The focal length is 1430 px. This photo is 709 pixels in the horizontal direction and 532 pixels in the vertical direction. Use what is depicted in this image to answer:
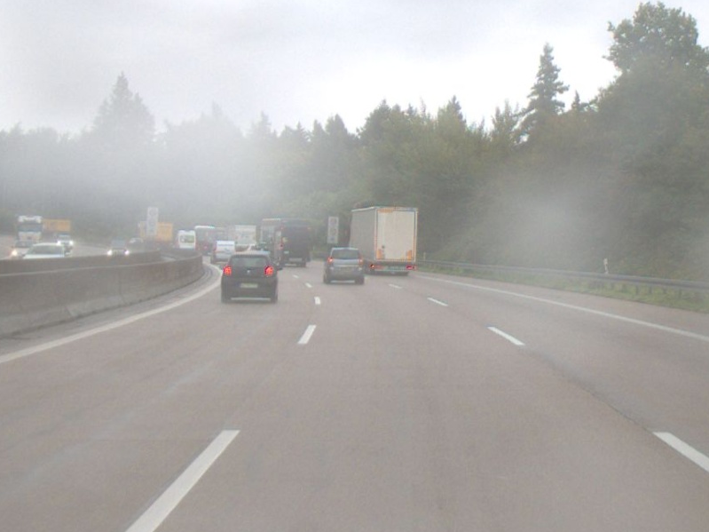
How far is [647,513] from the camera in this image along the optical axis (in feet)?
28.2

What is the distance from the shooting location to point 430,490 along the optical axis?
30.6 feet

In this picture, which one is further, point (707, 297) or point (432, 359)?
point (707, 297)

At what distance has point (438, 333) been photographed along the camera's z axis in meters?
27.3

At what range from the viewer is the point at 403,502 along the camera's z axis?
9.01 metres

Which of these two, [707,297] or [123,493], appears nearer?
[123,493]

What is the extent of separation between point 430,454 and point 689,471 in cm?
203

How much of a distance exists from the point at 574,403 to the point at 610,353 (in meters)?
7.58

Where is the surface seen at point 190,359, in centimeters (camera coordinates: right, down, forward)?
(-234, 128, 2079)

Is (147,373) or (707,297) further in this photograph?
(707,297)

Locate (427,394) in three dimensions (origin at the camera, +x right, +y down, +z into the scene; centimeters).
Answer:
(80, 133, 1560)

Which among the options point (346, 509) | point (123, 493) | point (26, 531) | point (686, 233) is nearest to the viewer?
point (26, 531)

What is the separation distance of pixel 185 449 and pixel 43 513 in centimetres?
272

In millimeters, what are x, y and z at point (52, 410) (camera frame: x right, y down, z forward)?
(-2925, 1342, 14236)

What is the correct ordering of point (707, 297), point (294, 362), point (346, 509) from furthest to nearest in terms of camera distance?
point (707, 297)
point (294, 362)
point (346, 509)

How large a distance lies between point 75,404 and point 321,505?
6317mm

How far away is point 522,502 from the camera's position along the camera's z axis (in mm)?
8930

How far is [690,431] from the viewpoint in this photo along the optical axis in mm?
12602

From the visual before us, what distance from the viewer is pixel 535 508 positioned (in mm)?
8695

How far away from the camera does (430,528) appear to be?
8.03m

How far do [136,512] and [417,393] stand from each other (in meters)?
7.18

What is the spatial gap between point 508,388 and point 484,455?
17.6 ft

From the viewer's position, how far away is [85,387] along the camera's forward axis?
54.4ft
